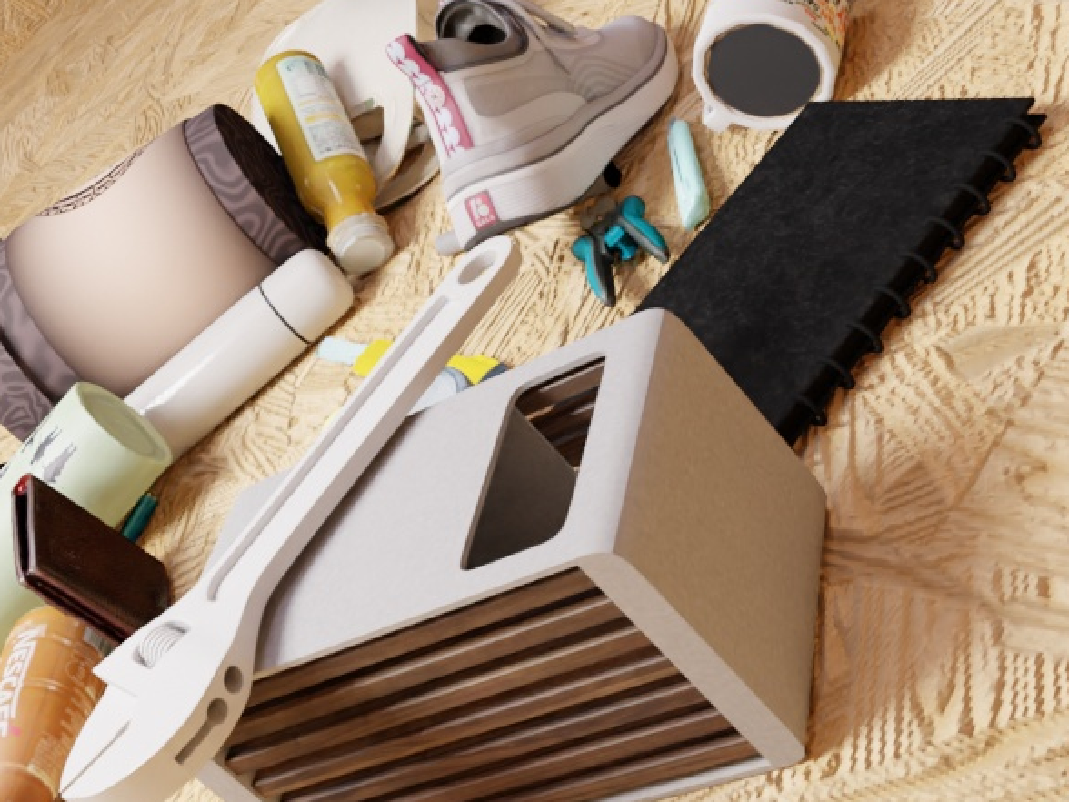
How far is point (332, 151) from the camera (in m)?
1.127
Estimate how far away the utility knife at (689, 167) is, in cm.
91.6
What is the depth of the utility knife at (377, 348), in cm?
95.9
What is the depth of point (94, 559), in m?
0.903
